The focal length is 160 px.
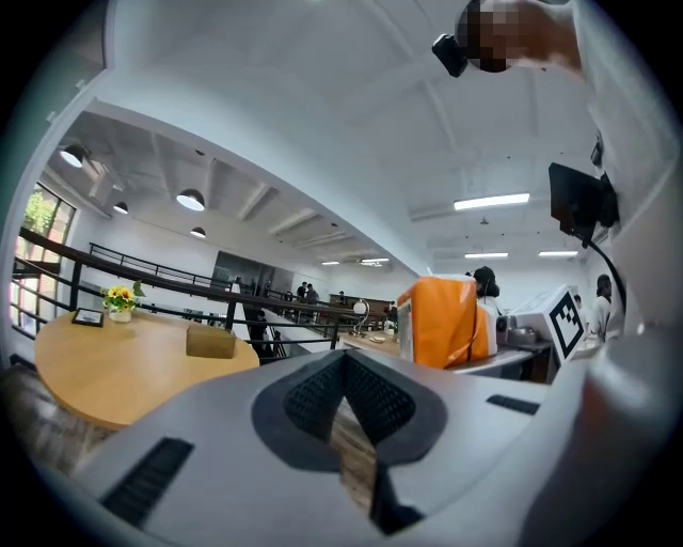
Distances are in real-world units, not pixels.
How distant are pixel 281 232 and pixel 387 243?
4.377m

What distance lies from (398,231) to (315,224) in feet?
9.079

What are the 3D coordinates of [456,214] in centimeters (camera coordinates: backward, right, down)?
(-317.4, 266.2, -136.7)

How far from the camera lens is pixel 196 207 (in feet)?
6.575

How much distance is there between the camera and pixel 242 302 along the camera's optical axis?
118.8cm

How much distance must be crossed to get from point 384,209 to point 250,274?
532.8 cm

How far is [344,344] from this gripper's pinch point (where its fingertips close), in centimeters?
157.2

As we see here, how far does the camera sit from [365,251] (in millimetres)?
6029

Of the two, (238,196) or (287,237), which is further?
(287,237)

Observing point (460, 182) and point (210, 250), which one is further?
point (210, 250)

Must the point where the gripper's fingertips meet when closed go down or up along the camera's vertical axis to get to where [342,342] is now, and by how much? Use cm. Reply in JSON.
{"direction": "down", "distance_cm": 64.9}

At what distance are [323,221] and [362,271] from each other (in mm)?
2720

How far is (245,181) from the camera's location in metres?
3.459

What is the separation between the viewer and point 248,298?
48.22 inches

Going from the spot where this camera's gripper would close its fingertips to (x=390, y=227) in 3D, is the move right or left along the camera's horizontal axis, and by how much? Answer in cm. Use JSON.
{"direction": "right", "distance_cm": 92.2}

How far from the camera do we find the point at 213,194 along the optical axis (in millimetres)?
3890

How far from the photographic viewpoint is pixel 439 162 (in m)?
2.218

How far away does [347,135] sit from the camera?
6.937 feet

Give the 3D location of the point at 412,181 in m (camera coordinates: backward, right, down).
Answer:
(-2.779, 1.391, -1.810)

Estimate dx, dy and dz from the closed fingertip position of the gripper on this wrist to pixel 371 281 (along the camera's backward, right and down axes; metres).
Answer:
(-6.198, 1.186, 0.292)

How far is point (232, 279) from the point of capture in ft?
17.202

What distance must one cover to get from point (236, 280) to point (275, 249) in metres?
1.976

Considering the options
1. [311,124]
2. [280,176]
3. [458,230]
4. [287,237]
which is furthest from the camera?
[287,237]

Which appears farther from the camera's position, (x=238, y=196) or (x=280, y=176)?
(x=238, y=196)

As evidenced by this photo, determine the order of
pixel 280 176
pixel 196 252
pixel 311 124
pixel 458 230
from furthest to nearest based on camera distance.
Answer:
pixel 196 252
pixel 458 230
pixel 311 124
pixel 280 176

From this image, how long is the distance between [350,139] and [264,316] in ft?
16.827

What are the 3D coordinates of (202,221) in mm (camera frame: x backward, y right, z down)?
(-4360, -4766, -1750)
